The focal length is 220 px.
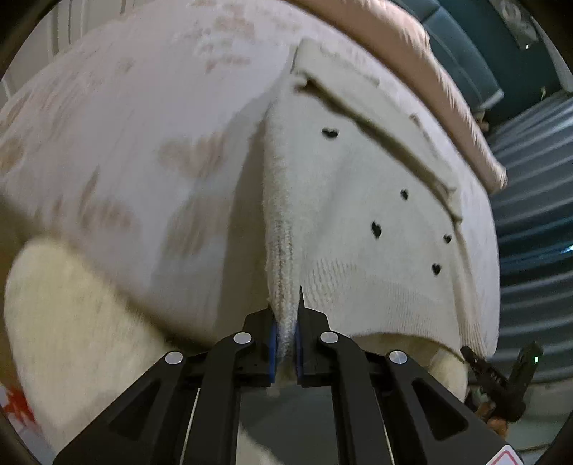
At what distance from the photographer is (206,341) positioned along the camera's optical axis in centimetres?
15.3

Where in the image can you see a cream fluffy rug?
(72,322)

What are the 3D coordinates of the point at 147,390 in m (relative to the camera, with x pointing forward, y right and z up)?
(0.047, -0.046, -0.050)

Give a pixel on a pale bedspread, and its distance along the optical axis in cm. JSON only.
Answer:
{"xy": [143, 125], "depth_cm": 15.5}

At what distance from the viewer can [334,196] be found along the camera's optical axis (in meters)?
0.231

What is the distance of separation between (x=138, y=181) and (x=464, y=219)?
0.732 m

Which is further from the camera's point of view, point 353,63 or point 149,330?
point 353,63

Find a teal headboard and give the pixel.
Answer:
(465,53)

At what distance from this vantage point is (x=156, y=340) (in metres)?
0.134

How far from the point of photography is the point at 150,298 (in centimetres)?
13.8

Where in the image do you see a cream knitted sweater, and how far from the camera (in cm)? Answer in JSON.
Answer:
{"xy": [358, 214], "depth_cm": 24.5}

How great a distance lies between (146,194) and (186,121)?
8.6cm

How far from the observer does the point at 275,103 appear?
8.50 inches

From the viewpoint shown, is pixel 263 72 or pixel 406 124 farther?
pixel 406 124

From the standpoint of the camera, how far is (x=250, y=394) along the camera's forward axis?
158mm

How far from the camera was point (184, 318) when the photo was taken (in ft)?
0.486

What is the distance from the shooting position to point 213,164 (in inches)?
7.24

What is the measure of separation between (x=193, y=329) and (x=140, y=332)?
4.4 centimetres

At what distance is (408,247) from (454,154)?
29.18 inches

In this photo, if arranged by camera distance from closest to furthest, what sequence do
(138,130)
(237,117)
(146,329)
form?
(146,329)
(138,130)
(237,117)

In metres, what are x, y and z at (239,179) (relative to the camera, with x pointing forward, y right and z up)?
(0.194, -0.044, 0.054)

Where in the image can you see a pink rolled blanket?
(429, 72)

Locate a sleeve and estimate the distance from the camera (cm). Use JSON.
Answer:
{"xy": [376, 118], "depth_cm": 34.1}
